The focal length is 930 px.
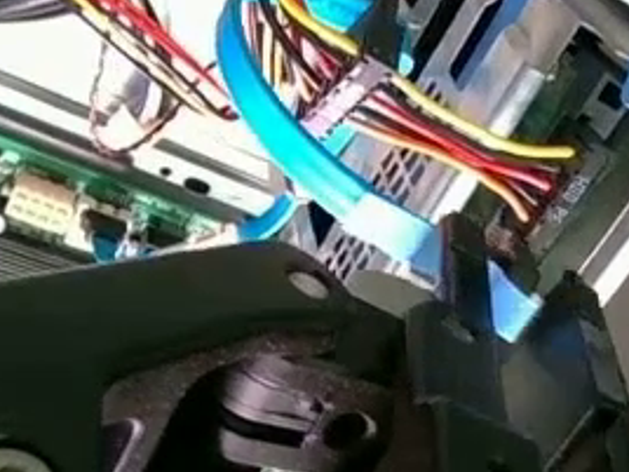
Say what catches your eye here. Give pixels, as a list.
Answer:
- blue cable (515, 311)

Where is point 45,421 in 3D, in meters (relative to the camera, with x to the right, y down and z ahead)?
(-0.021, 0.015, 0.076)

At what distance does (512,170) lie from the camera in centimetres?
17.4

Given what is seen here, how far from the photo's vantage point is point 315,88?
0.16 meters

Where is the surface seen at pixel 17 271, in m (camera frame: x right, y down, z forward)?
(-0.099, 0.013, 0.331)

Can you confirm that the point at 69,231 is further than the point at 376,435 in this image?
Yes

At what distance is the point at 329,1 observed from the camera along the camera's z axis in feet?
0.65

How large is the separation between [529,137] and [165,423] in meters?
0.11

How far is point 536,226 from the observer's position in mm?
175

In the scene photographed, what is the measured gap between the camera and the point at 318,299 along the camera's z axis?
109mm

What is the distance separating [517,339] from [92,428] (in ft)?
0.28

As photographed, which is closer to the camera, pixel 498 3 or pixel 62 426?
pixel 62 426

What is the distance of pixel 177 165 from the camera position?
0.33m

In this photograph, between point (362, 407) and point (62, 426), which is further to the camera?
point (362, 407)

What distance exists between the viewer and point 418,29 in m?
0.24

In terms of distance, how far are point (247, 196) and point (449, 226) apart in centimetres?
19.4

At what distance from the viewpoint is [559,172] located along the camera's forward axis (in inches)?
6.77

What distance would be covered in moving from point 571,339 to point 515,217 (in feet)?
0.16
